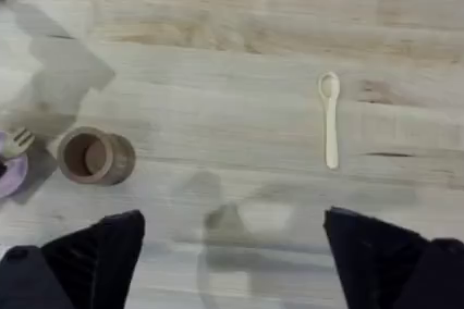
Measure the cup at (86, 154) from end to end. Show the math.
Physical span ≈ 8.4 cm
Opposite edges: (56, 152), (136, 159)
Span in the image = sqrt((136 - 56)^2 + (159 - 152)^2) = 80 px
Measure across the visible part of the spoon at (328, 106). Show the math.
Physical span ≈ 11.2 cm
Opposite edges: (328, 72), (328, 168)
Span in the image = 168 - 72 = 96 px
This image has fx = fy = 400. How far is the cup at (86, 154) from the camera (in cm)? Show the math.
Depth = focal length * physical span / span in the image = 400 * 8.4 / 80 = 42.0 cm
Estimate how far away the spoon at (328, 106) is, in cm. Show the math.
Depth = focal length * physical span / span in the image = 400 * 11.2 / 96 = 46.7 cm
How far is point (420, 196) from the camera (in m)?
0.46
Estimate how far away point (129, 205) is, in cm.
46.0
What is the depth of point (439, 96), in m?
0.46
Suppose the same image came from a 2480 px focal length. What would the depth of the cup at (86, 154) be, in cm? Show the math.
Depth = focal length * physical span / span in the image = 2480 * 8.4 / 80 = 260.4 cm
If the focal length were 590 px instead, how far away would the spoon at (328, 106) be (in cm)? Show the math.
Depth = focal length * physical span / span in the image = 590 * 11.2 / 96 = 68.8 cm
